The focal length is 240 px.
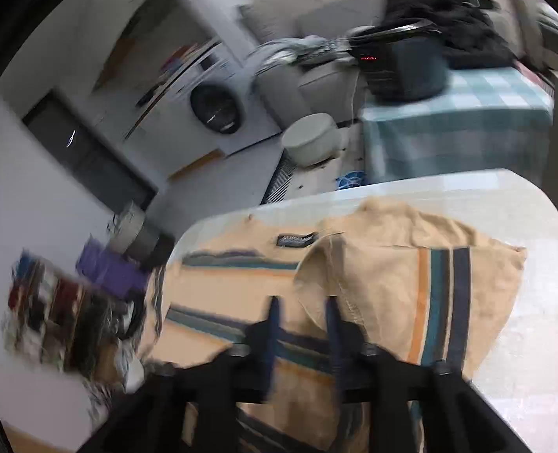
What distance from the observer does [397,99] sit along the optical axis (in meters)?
0.578

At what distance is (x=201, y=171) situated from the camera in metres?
2.397

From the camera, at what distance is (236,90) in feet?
5.220

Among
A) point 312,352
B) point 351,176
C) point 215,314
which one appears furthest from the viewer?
point 351,176

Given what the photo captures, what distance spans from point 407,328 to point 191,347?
0.967 ft

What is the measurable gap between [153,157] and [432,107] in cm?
303.7

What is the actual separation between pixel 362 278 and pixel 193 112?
221.6 cm

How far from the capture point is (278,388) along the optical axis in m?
0.202

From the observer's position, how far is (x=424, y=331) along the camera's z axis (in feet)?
0.502

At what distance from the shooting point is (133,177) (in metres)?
2.714

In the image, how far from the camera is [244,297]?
0.308m

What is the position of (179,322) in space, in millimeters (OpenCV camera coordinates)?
(-169, 154, 353)

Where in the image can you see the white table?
(542, 296)

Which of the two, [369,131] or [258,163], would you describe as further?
[258,163]

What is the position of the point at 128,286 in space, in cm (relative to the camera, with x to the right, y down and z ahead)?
(-116.4, 42.5, 153.9)

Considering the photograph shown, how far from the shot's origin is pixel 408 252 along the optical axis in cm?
19.2

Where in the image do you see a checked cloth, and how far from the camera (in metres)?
[456,132], 0.498 metres

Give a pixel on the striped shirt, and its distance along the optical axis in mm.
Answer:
(252, 289), 307 mm

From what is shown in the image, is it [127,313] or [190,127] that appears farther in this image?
[190,127]

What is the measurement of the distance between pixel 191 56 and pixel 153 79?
1.089 m

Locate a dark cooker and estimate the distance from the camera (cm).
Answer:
(405,67), 49.4 cm

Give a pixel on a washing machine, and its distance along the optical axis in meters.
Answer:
(217, 109), 1.772 meters
